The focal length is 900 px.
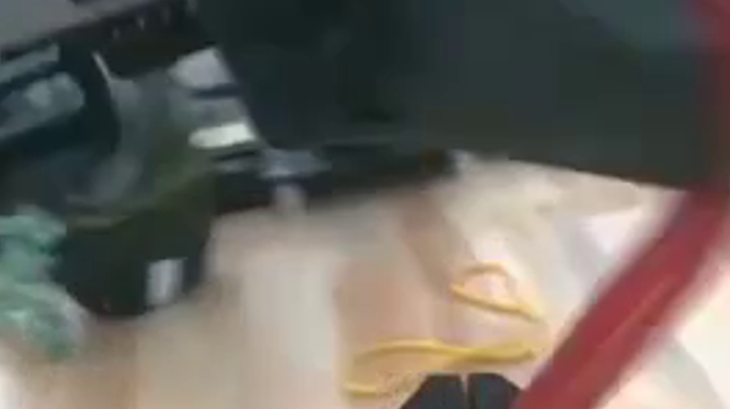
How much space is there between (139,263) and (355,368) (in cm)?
12.3

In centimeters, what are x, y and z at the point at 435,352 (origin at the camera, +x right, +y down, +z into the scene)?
(2.9, 6.2, 37.1)

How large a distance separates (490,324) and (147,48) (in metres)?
0.266

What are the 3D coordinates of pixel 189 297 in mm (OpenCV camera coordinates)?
(-89, 47, 457)

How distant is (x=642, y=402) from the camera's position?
12.46 inches

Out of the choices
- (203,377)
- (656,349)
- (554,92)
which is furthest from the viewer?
(203,377)

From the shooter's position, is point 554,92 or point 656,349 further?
point 656,349

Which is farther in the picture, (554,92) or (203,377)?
(203,377)

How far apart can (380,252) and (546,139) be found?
0.380 metres

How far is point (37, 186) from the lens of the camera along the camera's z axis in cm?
14.9

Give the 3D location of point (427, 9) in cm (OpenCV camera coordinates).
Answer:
(0.6, -2.0, 9.3)

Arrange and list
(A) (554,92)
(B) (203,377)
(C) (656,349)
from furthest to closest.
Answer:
(B) (203,377) → (C) (656,349) → (A) (554,92)

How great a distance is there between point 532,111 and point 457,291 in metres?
0.333

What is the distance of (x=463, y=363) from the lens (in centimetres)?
36.1

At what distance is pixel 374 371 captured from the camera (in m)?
0.366

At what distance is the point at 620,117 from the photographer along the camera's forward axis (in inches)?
2.93

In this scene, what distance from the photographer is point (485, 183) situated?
1.721 ft

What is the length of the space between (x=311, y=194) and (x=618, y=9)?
1.551 feet

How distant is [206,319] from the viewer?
17.03 inches

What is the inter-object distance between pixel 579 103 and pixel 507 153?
0.055 feet

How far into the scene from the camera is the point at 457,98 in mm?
97

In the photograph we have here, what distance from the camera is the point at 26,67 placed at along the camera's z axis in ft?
0.467
